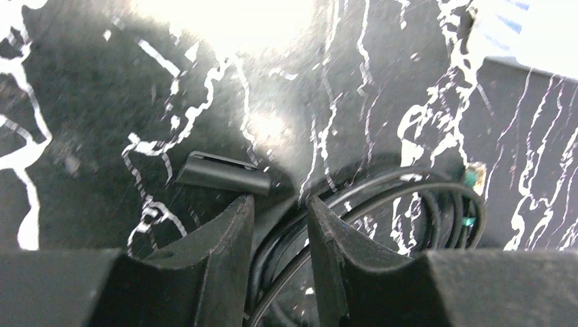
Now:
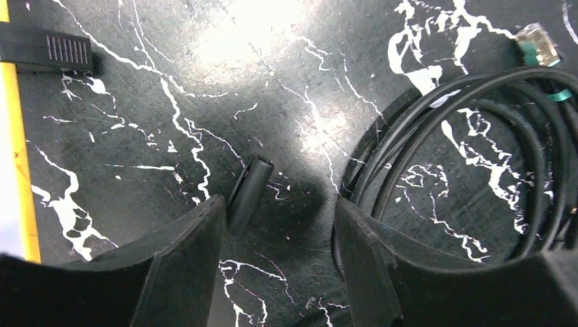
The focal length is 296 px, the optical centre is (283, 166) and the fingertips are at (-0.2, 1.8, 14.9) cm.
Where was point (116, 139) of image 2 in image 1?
out of view
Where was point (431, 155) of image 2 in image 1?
[376, 213]
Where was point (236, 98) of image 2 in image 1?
[284, 57]
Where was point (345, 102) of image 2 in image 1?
[354, 129]
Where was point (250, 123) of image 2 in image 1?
[278, 89]
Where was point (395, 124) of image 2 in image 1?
[373, 175]
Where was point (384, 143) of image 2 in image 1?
[356, 185]
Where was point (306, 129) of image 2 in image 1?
[316, 128]
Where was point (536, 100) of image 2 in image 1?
[456, 215]
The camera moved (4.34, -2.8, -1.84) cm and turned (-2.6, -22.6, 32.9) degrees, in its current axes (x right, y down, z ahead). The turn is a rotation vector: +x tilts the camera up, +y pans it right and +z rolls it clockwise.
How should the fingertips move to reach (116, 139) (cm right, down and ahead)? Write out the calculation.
Same point in image 1: out of view, so can't triangulate
Estimated depth ≈ 13.9 cm
Right of the camera = (x - centre x) * depth / focal length = (116 - 283) * 13.9 / 296 = -7.8 cm
Down from the camera = (y - centre y) * depth / focal length = (139 - 166) * 13.9 / 296 = -1.3 cm
From the fingertips = (right, down, depth) - fingertips = (-7.8, -1.3, 13.9) - (-0.2, 1.8, 14.9) = (-7.6, -3.1, -1.0) cm
Would closing now pinch that exact spot? no
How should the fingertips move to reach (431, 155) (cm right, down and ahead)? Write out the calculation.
Same point in image 1: (376, 213)
Lens distortion: small
Without the rotation = (376, 213) rotated by (2.6, 22.6, -32.9) degrees = (535, 99)
Disparity in x = 535 - 431 = 104 px
Pixels from centre = 535 - 283 = 252 px
Depth = (focal length * move right - pixels from centre * move ahead) / disparity = (296 * 4.34 - 252 * (-1.84)) / 104 = (1284.64 - (-463.68)) / 104 = 1748.32 / 104 = 16.8 cm
Right of the camera = (x - centre x) * depth / focal length = (431 - 283) * 16.8 / 296 = 8.4 cm
Down from the camera = (y - centre y) * depth / focal length = (155 - 166) * 16.8 / 296 = -0.6 cm
From the fingertips = (right, down, depth) - fingertips = (8.4, -0.6, 16.8) - (-0.2, 1.8, 14.9) = (8.6, -2.4, 1.9) cm
Would closing now pinch that exact spot? no
